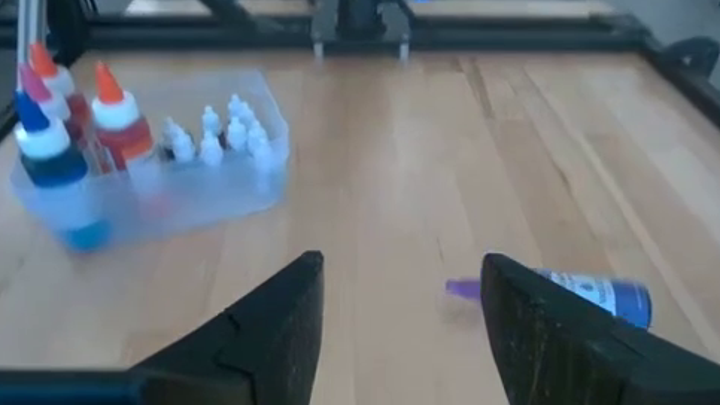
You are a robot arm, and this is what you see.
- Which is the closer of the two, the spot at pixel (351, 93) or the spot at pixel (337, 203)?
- the spot at pixel (337, 203)
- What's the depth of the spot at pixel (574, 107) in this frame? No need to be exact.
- 517 millimeters
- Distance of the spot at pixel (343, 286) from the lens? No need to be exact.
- 331 millimeters
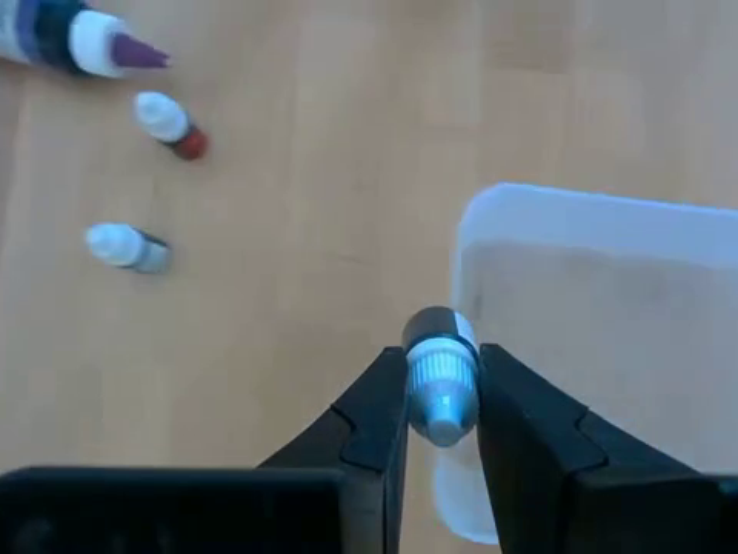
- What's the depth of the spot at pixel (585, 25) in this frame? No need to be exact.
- 260 millimeters
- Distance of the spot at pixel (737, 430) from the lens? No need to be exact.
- 235 millimeters
